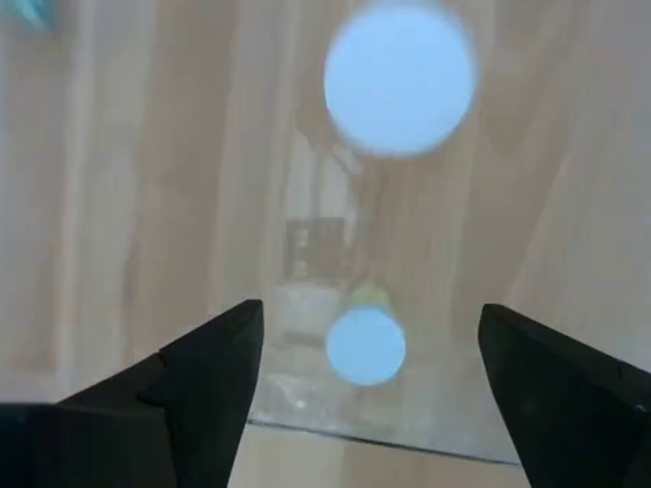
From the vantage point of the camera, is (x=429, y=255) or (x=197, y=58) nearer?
(x=429, y=255)

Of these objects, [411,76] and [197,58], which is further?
[197,58]

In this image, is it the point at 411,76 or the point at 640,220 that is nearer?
the point at 411,76

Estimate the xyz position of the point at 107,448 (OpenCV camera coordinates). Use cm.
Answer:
(-2.2, 2.1, 4.4)

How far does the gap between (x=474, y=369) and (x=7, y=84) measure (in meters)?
0.304

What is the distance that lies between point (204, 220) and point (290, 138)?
0.274 ft

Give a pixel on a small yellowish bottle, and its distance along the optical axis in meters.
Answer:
(368,343), 0.143 meters

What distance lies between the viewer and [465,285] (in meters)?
0.199

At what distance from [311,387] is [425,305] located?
0.068 m

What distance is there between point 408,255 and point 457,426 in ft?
0.279

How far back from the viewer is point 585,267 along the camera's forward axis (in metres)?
0.193

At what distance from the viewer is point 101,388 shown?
0.064m

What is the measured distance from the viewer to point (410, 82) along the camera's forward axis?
131 millimetres

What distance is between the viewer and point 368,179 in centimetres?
20.0

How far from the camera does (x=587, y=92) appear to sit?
186mm

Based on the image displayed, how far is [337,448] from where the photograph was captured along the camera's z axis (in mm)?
214

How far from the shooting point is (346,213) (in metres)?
0.202

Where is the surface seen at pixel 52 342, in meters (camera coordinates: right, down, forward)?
(-0.170, 0.061, 0.273)
